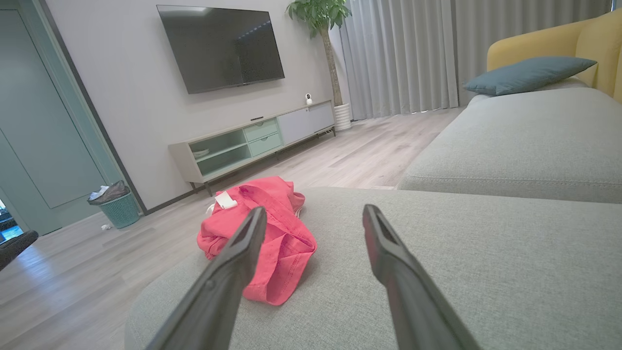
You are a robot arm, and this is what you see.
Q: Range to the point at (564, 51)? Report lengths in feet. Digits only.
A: 5.7
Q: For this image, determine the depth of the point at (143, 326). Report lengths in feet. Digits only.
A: 1.1
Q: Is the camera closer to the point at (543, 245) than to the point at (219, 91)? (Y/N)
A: Y
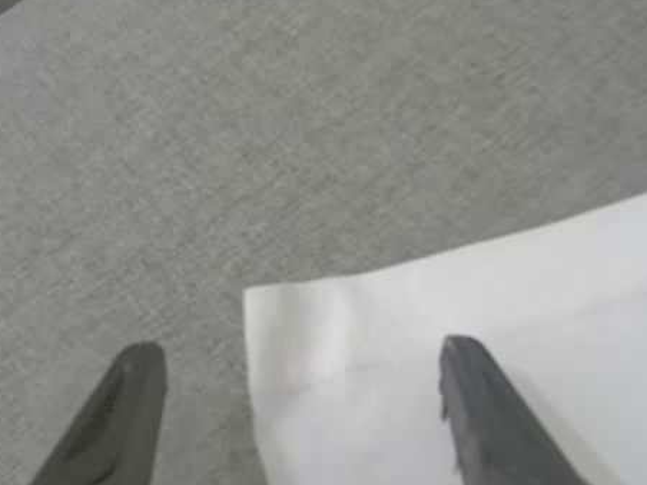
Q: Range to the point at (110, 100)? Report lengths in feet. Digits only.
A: 0.5
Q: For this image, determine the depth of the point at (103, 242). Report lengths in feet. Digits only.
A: 0.4
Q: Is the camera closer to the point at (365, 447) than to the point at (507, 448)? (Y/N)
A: N
